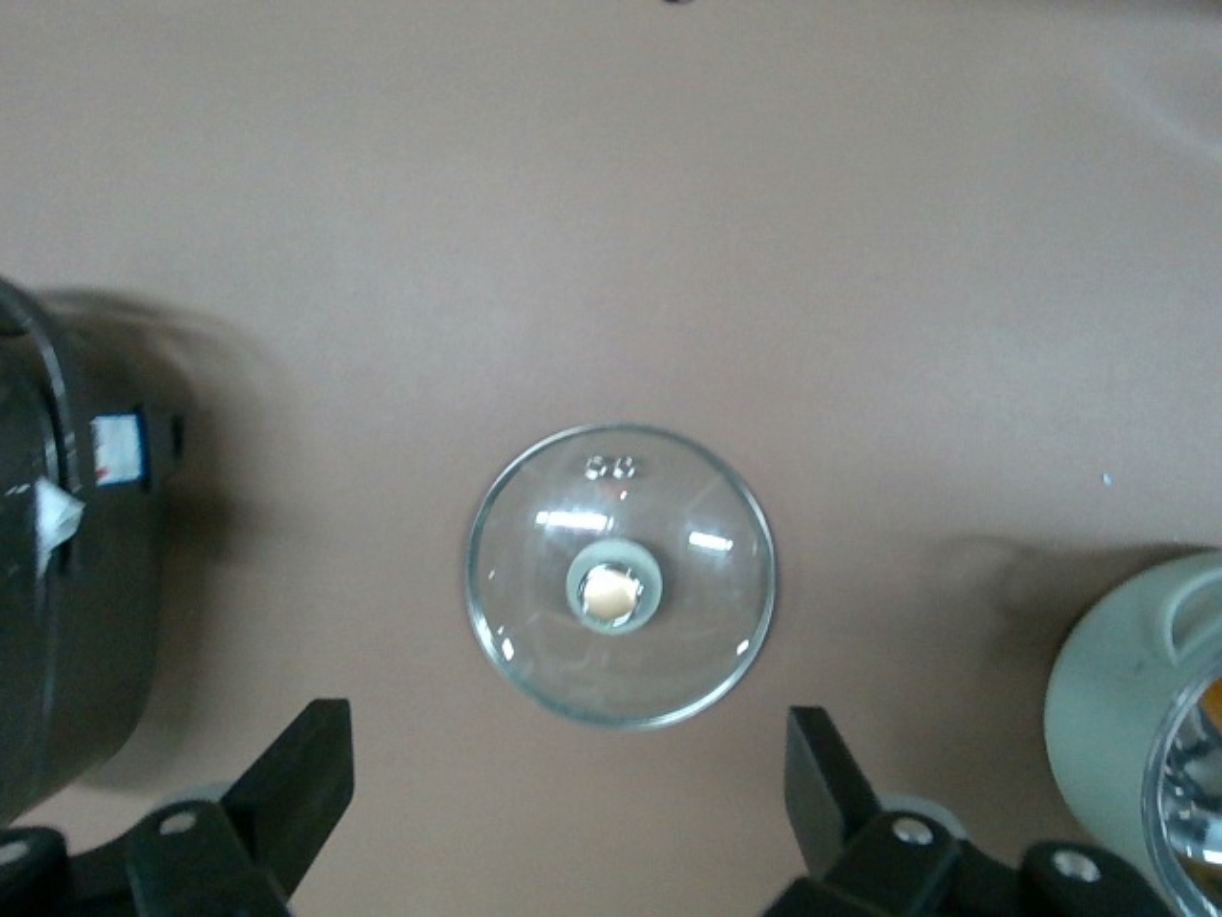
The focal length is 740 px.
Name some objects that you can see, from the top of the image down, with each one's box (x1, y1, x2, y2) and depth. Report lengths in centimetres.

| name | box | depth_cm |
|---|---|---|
| black plastic container | [0, 279, 183, 823] | 46.3 |
| clear glass lid | [466, 424, 775, 728] | 52.5 |

